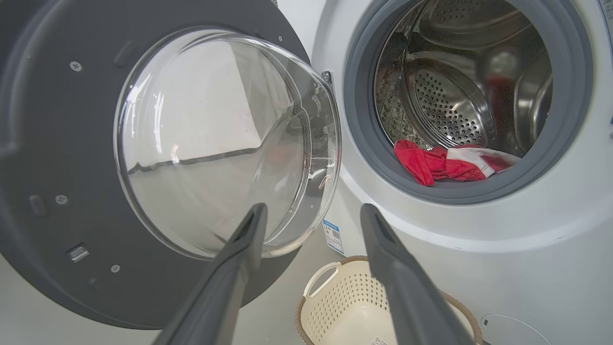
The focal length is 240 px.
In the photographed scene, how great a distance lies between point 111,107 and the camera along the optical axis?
0.602 feet

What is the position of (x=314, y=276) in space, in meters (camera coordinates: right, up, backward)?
(0.012, -0.204, -0.459)

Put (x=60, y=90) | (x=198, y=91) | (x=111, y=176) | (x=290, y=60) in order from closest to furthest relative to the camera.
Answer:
(x=60, y=90), (x=111, y=176), (x=198, y=91), (x=290, y=60)

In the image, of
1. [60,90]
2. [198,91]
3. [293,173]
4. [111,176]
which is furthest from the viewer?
[293,173]

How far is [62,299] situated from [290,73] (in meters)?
0.309

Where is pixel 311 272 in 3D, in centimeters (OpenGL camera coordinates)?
(0.8, -27.3, -64.1)

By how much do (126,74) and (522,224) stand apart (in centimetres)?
46.7

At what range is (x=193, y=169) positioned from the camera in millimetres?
237

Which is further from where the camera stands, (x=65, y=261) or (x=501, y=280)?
(x=501, y=280)

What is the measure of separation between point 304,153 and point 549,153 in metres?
0.291

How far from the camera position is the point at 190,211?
0.240m

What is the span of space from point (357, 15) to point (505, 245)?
39.5cm

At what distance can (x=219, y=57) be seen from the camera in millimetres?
245

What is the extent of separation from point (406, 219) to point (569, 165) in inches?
9.47

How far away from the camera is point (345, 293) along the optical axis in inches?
19.37

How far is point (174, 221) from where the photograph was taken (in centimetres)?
22.9

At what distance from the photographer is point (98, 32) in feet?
0.559

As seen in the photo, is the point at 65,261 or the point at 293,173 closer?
the point at 65,261

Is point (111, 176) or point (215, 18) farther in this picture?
point (215, 18)

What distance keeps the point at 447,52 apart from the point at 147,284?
0.662 meters

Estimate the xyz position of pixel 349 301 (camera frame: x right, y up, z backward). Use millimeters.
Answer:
(90, -276, -500)

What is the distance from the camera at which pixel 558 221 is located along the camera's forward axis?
25.7 cm

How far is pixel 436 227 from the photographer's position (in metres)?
0.392
